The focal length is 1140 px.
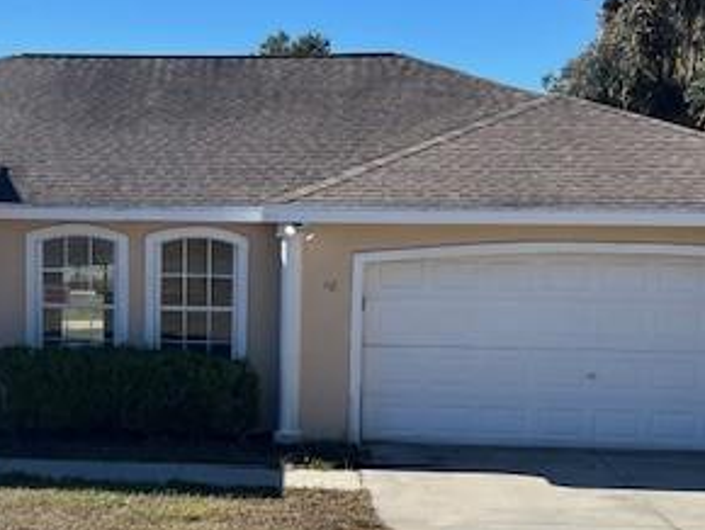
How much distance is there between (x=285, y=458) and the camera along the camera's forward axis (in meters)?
12.1

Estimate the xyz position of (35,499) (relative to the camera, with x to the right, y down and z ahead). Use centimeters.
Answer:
(-279, 206, 968)

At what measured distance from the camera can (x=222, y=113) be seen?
1591cm

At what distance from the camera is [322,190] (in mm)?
12622

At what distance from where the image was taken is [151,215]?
1307cm

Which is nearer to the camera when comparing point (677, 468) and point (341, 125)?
point (677, 468)

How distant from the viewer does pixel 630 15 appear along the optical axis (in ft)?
85.9

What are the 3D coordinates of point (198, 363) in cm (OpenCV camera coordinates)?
(-171, 108, 1249)

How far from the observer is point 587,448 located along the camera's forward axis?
13.1 meters

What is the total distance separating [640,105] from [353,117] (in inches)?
498

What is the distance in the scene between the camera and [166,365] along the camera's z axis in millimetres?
12408

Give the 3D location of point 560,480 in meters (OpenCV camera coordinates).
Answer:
(2.04, 2.14, 11.50)

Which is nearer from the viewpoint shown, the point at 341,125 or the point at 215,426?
the point at 215,426

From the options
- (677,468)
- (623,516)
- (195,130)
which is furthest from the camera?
(195,130)

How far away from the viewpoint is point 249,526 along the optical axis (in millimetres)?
9025

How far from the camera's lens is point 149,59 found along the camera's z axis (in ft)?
57.5

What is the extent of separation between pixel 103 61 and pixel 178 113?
2.29 meters

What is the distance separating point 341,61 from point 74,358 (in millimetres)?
7060

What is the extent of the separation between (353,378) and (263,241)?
196 centimetres

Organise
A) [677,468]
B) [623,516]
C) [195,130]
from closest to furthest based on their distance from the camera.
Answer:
[623,516] < [677,468] < [195,130]

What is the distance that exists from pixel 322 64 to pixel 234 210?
509cm

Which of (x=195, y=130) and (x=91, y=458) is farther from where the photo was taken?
(x=195, y=130)

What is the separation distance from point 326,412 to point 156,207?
305 centimetres
